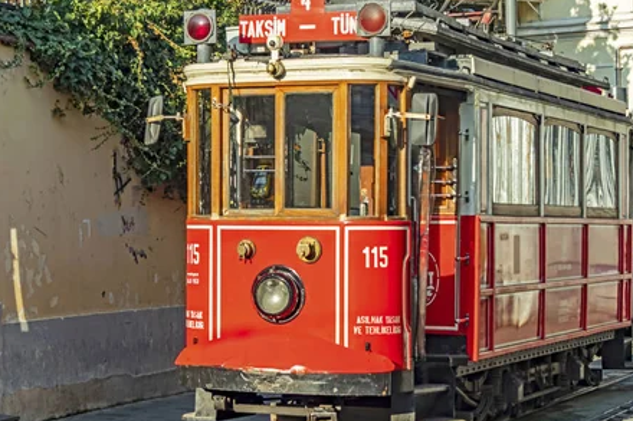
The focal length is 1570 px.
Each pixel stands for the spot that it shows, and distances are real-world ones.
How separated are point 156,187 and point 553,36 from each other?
20828 millimetres

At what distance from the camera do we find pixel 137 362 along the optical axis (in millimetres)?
16216

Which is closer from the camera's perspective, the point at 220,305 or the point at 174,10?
the point at 220,305

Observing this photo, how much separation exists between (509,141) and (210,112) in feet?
9.32

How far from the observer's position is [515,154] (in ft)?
44.7

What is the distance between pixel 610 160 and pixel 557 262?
2.27 m

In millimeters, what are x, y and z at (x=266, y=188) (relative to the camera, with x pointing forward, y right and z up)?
(11880, -376, 163)

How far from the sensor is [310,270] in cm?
1173

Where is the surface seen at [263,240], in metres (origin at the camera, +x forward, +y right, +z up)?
(11.84, -0.40, -0.23)

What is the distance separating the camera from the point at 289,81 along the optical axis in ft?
38.5

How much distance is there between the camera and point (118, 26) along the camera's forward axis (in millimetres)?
15813

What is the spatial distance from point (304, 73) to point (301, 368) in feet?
7.21

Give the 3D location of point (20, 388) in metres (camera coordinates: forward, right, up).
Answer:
(14.05, -2.65, -1.60)

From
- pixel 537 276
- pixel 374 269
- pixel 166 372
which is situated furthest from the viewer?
pixel 166 372

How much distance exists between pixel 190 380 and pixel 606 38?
82.9ft

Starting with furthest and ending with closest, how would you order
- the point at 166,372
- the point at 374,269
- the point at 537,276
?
the point at 166,372 → the point at 537,276 → the point at 374,269

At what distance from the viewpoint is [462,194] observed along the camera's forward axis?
12.7 m

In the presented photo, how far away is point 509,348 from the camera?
13561mm

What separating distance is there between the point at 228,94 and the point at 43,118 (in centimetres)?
339

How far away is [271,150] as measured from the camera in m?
11.8

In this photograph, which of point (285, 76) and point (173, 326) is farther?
point (173, 326)

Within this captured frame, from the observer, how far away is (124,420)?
48.6ft

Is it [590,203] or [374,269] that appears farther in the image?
[590,203]
